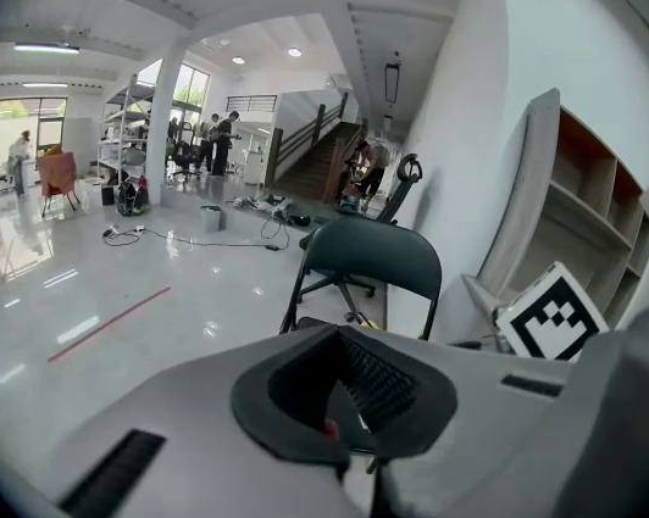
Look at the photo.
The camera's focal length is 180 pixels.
[request] What's the depth to the chair at pixel (367, 257)?
[reply] About 55 centimeters
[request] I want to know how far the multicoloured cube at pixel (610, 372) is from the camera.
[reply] Not in view
